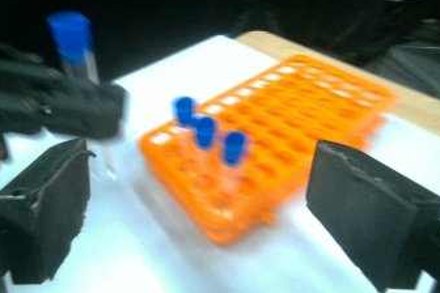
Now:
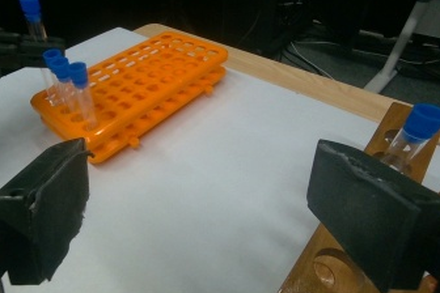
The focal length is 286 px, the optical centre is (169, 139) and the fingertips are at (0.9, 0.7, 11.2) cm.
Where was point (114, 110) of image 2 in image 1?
[251, 176]
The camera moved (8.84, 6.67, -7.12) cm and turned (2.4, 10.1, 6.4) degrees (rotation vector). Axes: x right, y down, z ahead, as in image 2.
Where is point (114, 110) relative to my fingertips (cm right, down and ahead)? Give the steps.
In image 1: (251, 176)
Lens distortion: small
Without the rotation = (251, 176) rotated by (-2.4, -10.1, -6.4) degrees = (203, 180)
Disparity in x = 203 − 114 = 89 px
Pixels from centre = 203 − 169 = 34 px
Depth = (focal length × move right − pixels from centre × move ahead) / disparity = (286 × 8.84 − 34 × (-7.12)) / 89 = (2528.24 − (-242.08)) / 89 = 2770.32 / 89 = 31.1 cm
Right of the camera = (x − centre x) × depth / focal length = (114 − 169) × 31.1 / 286 = -6.0 cm
Down from the camera = (y − centre y) × depth / focal length = (110 − 139) × 31.1 / 286 = -3.2 cm
Offset = (right, down, depth) − fingertips = (-6.0, -3.2, 31.1) − (0.9, 0.7, 11.2) = (-6.9, -3.9, 19.9) cm
Between the fingers? no
